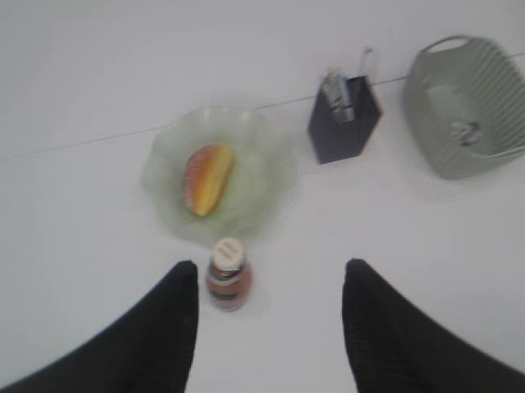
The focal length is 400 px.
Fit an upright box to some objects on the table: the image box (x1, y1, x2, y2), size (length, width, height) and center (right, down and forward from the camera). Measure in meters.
1. black pen holder: [308, 77, 381, 164]; [0.083, 0.082, 0.102]; [0.119, -0.111, 0.610] m

